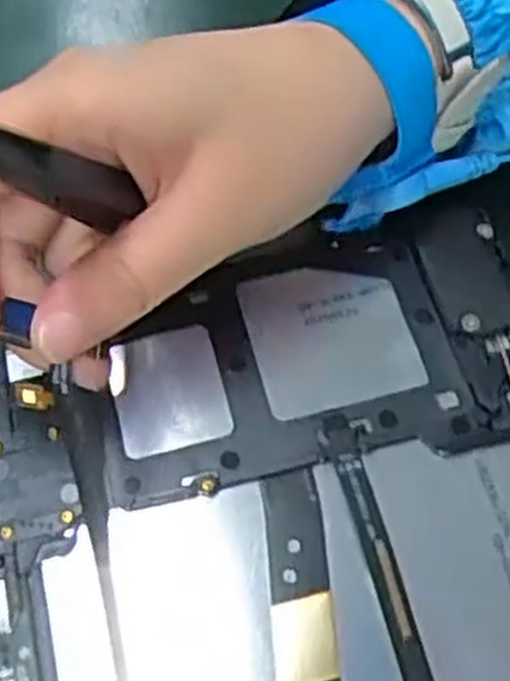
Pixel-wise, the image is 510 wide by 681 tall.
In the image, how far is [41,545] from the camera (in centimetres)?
22.5

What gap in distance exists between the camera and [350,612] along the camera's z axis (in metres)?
0.22

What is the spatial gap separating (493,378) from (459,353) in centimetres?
1.1

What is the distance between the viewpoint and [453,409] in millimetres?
241

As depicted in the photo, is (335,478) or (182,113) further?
(335,478)

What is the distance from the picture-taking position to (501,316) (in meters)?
0.25

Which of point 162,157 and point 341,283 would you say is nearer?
point 162,157

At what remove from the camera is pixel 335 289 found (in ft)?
0.83

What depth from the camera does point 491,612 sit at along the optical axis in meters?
0.22

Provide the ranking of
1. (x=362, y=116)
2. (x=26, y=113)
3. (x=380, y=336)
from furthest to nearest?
(x=380, y=336) → (x=362, y=116) → (x=26, y=113)

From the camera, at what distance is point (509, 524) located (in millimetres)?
230

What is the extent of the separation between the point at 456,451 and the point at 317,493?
0.04 metres

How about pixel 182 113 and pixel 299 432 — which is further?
pixel 299 432

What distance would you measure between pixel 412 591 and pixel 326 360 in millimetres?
59

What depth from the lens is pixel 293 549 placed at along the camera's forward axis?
0.23m

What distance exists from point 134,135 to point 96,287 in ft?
0.11

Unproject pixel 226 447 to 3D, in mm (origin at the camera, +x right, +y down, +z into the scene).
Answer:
(-7, 26, 237)

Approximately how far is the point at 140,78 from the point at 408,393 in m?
0.11

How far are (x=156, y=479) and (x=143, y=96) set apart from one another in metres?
0.10

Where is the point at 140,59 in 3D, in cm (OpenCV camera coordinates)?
(-2.5, -6.1, 19.5)

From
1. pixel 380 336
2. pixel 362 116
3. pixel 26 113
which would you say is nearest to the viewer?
pixel 26 113

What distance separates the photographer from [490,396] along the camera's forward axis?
24.2 centimetres

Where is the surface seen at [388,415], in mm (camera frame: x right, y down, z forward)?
(33, 18, 240)
